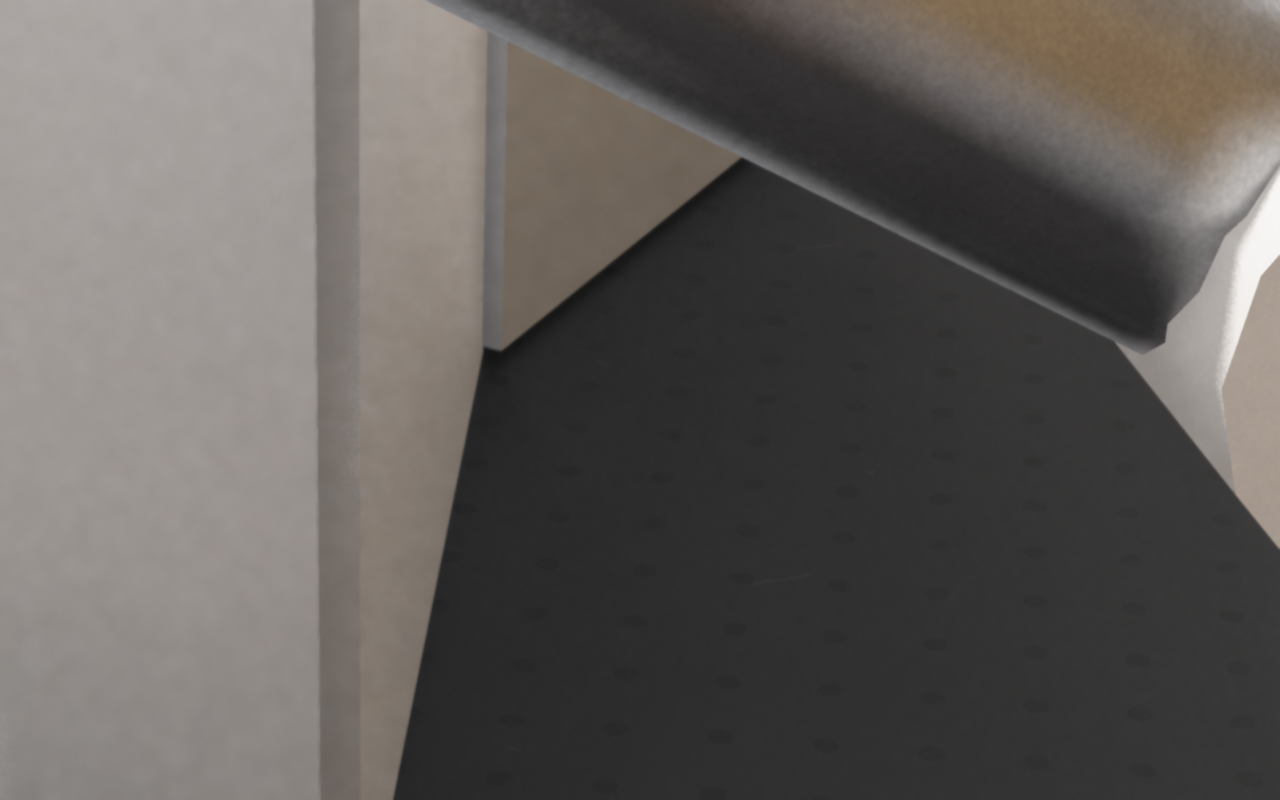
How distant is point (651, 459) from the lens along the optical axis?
916 mm

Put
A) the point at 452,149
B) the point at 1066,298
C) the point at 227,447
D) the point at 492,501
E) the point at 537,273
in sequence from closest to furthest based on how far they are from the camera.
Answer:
the point at 1066,298, the point at 227,447, the point at 452,149, the point at 492,501, the point at 537,273

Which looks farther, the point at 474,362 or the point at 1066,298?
the point at 474,362

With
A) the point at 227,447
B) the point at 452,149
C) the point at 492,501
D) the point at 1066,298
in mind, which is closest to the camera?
the point at 1066,298

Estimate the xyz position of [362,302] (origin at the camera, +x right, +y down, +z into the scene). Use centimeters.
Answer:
(-5.1, -1.8, 66.2)

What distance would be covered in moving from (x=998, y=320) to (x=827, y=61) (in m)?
0.523

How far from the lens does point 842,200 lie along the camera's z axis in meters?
0.508

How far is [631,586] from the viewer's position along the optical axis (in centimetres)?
86.0

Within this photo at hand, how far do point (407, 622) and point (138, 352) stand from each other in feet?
0.477

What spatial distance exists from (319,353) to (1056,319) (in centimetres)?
37.5

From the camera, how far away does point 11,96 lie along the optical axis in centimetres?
63.9

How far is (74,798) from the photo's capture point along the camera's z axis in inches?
27.84

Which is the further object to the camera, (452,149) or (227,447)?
(452,149)

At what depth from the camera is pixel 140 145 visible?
0.642m

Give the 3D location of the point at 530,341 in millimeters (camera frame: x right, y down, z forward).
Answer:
(-29, -16, 973)

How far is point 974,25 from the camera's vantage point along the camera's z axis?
1.573 ft

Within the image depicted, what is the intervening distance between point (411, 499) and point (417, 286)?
48 millimetres

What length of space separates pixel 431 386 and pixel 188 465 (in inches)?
5.89

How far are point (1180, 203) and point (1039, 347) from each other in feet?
1.583

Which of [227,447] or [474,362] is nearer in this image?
[227,447]

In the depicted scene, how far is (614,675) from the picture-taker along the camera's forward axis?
824mm

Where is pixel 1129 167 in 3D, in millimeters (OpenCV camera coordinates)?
(67, -32, 494)

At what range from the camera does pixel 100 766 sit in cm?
70.3
